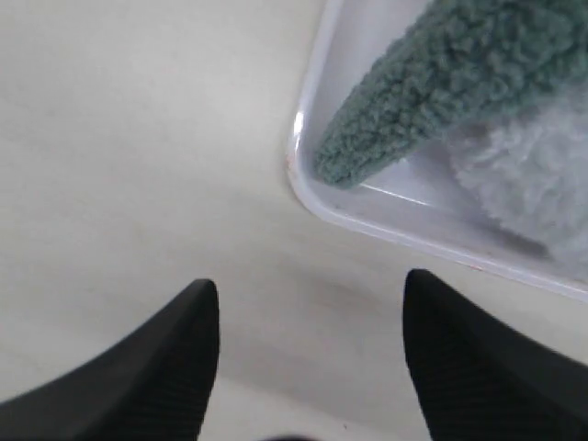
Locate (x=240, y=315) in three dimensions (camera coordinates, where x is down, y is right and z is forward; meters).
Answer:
(0.054, -0.025, 0.215)

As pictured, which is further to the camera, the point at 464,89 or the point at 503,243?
the point at 503,243

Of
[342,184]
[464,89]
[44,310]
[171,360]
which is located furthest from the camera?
[44,310]

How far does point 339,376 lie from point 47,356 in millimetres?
140

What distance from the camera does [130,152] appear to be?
0.688 feet

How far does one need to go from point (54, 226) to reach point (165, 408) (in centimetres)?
16.3

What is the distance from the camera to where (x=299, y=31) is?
0.203 metres

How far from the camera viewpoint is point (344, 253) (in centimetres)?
21.1

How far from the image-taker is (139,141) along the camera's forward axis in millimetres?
209

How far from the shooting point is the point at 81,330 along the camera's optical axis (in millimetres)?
217

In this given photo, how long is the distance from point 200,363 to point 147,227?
123mm

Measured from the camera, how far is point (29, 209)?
0.213m

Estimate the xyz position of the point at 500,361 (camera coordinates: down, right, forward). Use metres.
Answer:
(0.025, 0.033, 0.072)

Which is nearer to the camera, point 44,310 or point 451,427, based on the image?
point 451,427

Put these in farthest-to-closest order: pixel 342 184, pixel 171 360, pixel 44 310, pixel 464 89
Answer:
pixel 44 310, pixel 342 184, pixel 464 89, pixel 171 360

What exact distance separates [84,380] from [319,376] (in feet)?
0.528

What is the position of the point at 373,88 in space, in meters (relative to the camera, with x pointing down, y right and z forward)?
(-0.034, 0.024, 0.136)

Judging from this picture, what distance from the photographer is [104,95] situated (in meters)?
0.208

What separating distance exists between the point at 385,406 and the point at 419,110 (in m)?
0.154

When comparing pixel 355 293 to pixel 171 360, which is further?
pixel 355 293

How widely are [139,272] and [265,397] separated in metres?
0.085

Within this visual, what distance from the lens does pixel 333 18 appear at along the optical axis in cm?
20.2

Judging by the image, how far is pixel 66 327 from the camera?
0.218 m
